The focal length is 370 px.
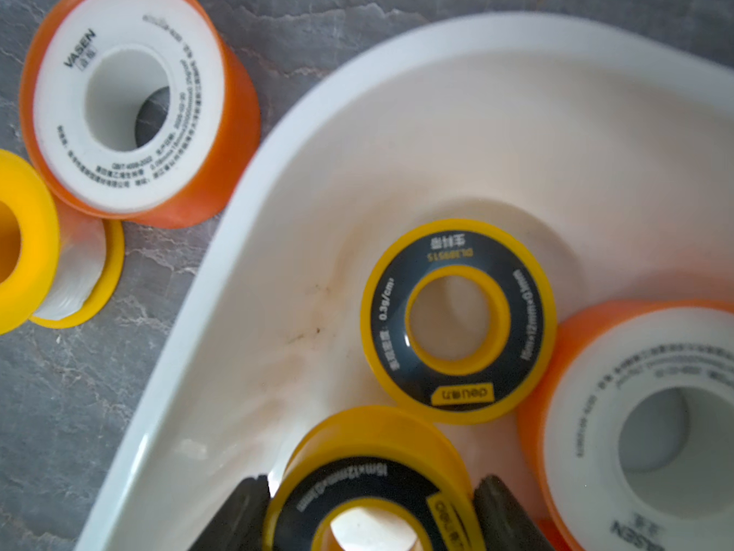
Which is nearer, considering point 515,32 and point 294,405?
point 515,32

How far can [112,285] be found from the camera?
0.460 feet

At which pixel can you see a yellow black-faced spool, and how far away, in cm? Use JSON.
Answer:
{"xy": [374, 527], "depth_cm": 12.2}

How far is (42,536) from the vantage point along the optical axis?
143mm

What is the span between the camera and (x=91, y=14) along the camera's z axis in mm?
120

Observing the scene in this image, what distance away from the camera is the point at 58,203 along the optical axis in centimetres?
11.8

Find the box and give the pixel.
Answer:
[479,103]

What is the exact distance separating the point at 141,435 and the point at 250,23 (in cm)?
13.3

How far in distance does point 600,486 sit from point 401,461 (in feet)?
0.177

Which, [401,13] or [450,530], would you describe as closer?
[450,530]

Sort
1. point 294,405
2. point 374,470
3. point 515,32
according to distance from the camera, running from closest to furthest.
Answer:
point 515,32 → point 374,470 → point 294,405

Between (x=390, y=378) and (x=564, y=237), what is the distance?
68 millimetres

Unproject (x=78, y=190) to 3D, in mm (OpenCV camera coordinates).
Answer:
(-93, -25, 119)

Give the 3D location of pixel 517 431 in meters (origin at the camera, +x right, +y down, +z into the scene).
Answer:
(0.048, 0.047, 0.116)

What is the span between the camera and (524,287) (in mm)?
100

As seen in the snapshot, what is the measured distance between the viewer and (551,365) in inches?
3.88

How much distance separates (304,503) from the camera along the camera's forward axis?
82mm

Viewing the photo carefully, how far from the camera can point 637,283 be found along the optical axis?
0.362 ft
